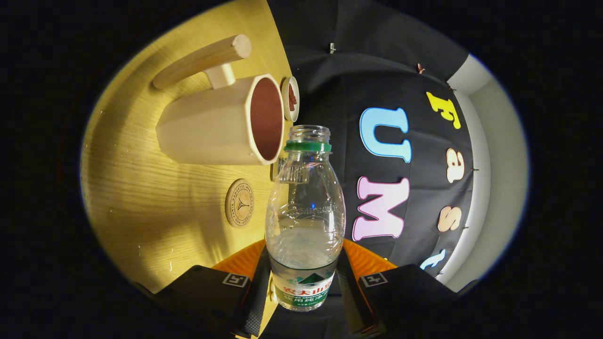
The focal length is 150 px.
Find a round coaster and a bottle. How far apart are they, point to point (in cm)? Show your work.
Round coaster: pixel (239, 196), depth ≈ 20.1 cm
Bottle: pixel (306, 206), depth ≈ 9.4 cm
Offset in the image plane ≈ 9.4 cm
Depth offset = 20.1 − 9.4 = 10.7 cm
Distance = √(offset in the image plane² + depth offset²) = √(9.4² + 10.7²) = 14.2 cm
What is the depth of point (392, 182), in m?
0.663
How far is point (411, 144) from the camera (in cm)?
66.4
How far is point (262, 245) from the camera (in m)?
0.122
